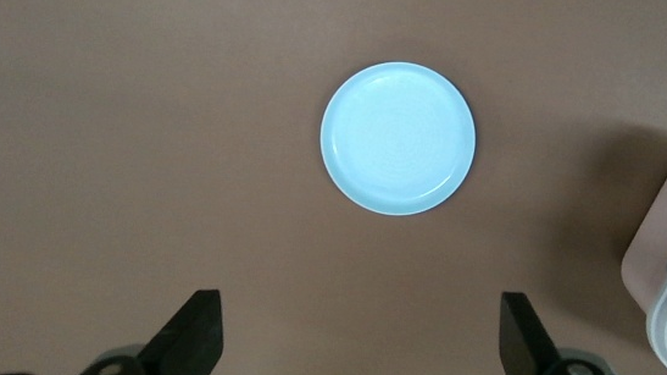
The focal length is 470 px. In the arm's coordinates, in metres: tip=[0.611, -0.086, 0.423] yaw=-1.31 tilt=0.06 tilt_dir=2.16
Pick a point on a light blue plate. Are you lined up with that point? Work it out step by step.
Light blue plate: at (399, 133)
Where the gripper would land: (403, 152)
Gap right in the picture ≈ -0.004 m
Gap up in the picture ≈ 0.024 m
Picture right, in the arm's axes = (cos(yaw), sin(yaw)) = (cos(-1.31), sin(-1.31)) = (0.258, -0.966)
Picture up, in the arm's axes = (-sin(yaw), cos(yaw)) = (0.966, 0.258)
Move = gap right × picture right + gap up × picture up = -0.004 × (0.258, -0.966) + 0.024 × (0.966, 0.258) = (0.022, 0.010) m
New position = tip + move = (0.611, -0.086) + (0.022, 0.010) = (0.633, -0.076) m
Length of the move = √(0.022² + 0.010²) = 0.024 m
Lined up (within 0.02 m)? 0.024 ≥ 0.02, so no
